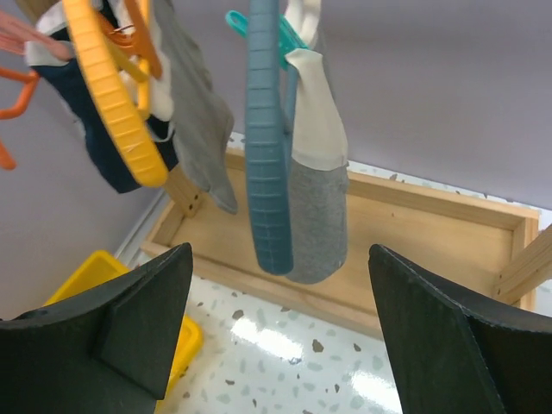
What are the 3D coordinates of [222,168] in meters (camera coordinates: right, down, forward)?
(-0.058, -0.041, 0.322)

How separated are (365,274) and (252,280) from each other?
0.175 m

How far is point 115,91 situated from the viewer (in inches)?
5.57

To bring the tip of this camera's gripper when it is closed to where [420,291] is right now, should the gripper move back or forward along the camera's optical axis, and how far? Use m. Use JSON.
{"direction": "back", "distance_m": 0.055}

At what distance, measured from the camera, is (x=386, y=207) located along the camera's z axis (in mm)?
579

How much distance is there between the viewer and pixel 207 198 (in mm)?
649

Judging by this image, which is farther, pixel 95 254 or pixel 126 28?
pixel 95 254

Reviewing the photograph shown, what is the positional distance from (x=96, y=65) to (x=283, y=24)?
9.8cm

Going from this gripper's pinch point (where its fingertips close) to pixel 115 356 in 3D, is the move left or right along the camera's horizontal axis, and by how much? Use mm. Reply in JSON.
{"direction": "left", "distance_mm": 40}

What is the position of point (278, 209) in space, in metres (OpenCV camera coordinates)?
(-0.002, -0.001, 0.121)

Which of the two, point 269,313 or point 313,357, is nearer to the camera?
point 313,357

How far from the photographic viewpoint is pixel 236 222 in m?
0.611

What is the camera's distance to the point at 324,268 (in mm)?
324

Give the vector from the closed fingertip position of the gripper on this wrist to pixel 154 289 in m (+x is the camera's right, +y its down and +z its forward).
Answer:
(-0.039, 0.007, -0.042)

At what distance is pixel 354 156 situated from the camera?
64.1cm

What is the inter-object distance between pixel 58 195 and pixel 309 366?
465 millimetres

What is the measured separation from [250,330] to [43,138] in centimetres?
41.4

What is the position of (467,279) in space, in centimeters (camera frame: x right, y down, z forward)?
(27.4, 9.9, 49.8)

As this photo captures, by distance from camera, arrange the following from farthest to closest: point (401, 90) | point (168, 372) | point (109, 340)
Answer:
point (401, 90) → point (168, 372) → point (109, 340)

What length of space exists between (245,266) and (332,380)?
218 mm

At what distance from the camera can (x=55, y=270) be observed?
566 mm

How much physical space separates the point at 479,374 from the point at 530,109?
0.473 m

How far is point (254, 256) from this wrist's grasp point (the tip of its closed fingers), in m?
0.428

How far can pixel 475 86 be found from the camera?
1.400 feet

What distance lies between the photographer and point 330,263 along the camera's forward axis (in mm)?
322

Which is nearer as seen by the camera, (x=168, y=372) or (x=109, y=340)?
(x=109, y=340)

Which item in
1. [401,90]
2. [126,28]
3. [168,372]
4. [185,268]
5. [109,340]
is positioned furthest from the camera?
[401,90]
